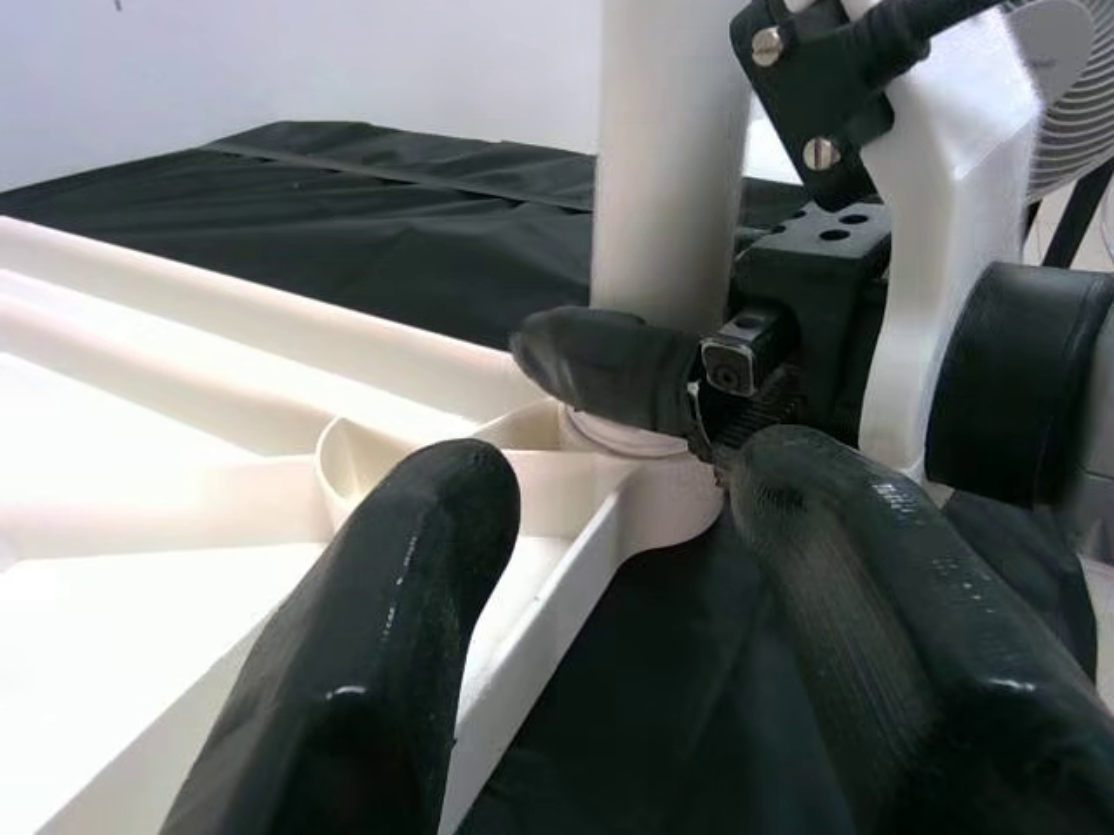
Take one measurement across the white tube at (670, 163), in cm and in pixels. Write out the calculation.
True size ≈ 3.4 cm
Edge pixels: (600, 161), (741, 167)
Apparent size = √((741 − 600)² + (167 − 161)²) = 141 px
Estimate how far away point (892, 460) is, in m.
0.125
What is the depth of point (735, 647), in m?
0.183
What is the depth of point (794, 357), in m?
0.140
